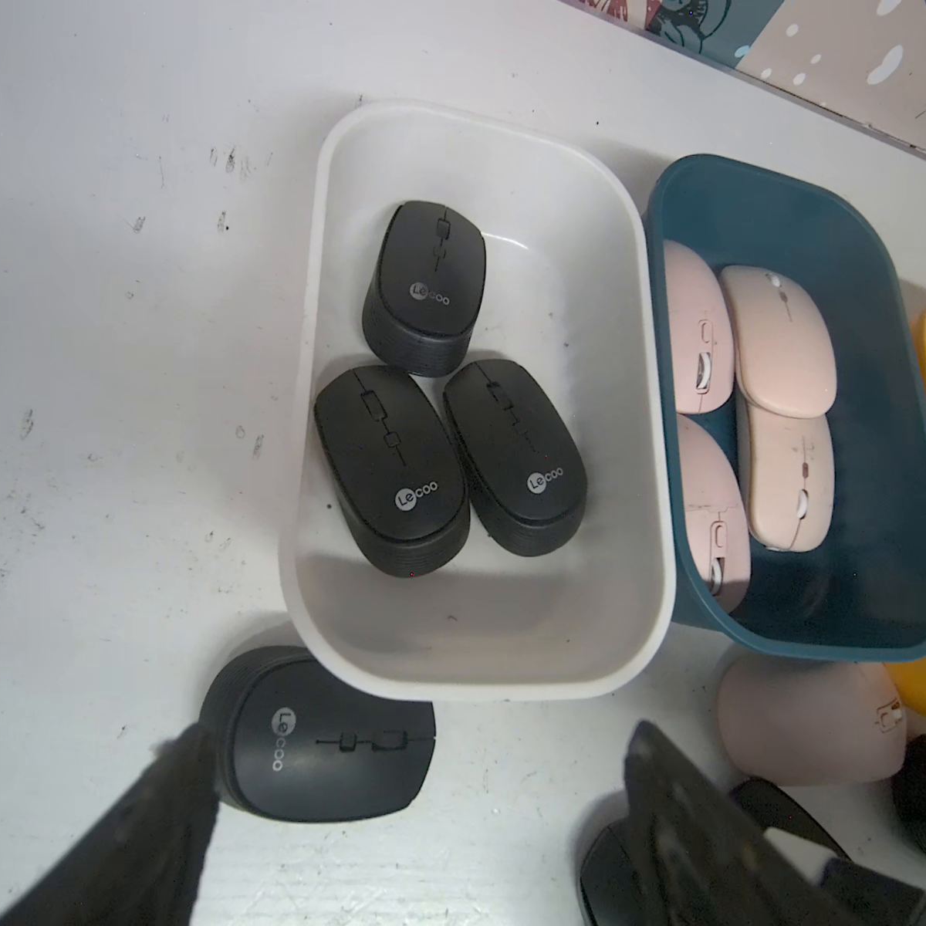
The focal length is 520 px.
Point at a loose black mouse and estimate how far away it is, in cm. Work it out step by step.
Pixel: (320, 746)
Endpoints: (204, 700), (419, 792)
Span in pixels = sqrt((419 - 204)^2 + (792 - 700)^2) = 234 px
Actual span: about 9.6 cm
Depth = focal length * actual span / span in pixels = 520 * 9.6 / 234 = 21.3 cm
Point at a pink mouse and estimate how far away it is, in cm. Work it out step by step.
Pixel: (803, 721)
Endpoints: (715, 716), (907, 731)
Span in pixels = sqrt((907 - 715)^2 + (731 - 716)^2) = 193 px
Actual span: about 9.9 cm
Depth = focal length * actual span / span in pixels = 520 * 9.9 / 193 = 26.7 cm
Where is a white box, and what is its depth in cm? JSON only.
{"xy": [310, 319], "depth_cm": 20.4}
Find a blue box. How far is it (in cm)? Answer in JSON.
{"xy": [883, 450], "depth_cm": 29.6}
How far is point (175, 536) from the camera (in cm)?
23.6
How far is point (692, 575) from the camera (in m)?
0.221
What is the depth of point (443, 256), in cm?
26.8
